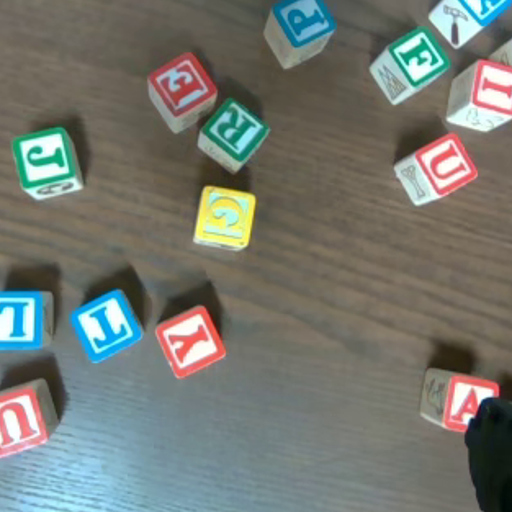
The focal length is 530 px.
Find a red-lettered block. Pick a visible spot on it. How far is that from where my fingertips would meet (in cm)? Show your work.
Where the fingertips would meet: pixel (204, 430), depth ≈ 9.5 cm
Red-lettered block: pixel (190, 339), depth ≈ 28.6 cm
Forward = object depth - fingertip depth = 28.6 - 9.5 = 19.1 cm
Right of the fingertips ≈ -1.0 cm
Down from the fingertips ≈ 1.8 cm
Distance = √(forward² + right² + down²) = √(19.1² + (-1.0)² + 1.8²) = 19.2 cm
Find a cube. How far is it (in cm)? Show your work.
Pixel: (411, 62)
Opposite edges: (394, 43), (423, 87)
Apparent span = √((423 - 394)² + (87 - 43)²) = 53 px
Actual span ≈ 3.1 cm
Distance = focal length · actual span / apparent span = 530 · 3.1 / 53 = 31.0 cm
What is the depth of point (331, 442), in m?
0.32
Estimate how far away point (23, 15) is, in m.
0.33
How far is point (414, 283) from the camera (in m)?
0.33
